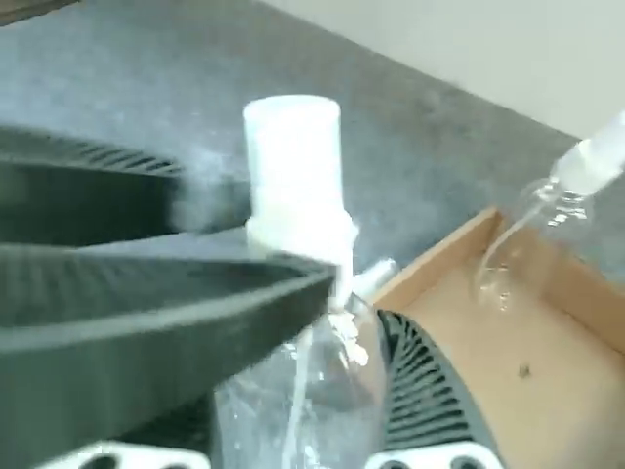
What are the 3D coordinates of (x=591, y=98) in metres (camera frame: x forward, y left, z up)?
(0.383, -0.232, 0.119)

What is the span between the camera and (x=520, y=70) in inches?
16.13

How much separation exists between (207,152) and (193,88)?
0.111 m

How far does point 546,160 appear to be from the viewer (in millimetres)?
403

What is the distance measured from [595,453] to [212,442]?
246 millimetres

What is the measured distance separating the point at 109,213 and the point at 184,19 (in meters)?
0.581

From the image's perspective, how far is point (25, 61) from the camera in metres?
0.504

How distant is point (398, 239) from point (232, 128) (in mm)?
201

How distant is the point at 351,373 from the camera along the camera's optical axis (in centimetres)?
10.3

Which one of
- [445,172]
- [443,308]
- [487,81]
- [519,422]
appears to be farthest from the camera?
[487,81]

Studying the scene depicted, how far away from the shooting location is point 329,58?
1.701 feet

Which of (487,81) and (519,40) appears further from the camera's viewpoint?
(487,81)

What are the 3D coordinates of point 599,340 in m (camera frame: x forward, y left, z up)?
(0.279, -0.174, -0.067)

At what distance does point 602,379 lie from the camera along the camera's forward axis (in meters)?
0.266

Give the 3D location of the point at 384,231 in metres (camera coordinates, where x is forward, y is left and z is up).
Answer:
(0.343, -0.047, 0.003)

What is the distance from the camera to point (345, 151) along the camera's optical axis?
0.406m

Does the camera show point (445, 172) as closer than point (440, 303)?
No

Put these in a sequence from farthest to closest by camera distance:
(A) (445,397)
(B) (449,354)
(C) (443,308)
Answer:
(C) (443,308)
(B) (449,354)
(A) (445,397)

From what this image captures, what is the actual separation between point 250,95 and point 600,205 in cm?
34.4

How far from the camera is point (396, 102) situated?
1.511 ft

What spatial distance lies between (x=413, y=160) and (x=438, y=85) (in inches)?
5.26

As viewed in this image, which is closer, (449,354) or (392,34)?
(449,354)

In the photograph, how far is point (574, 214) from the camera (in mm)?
224
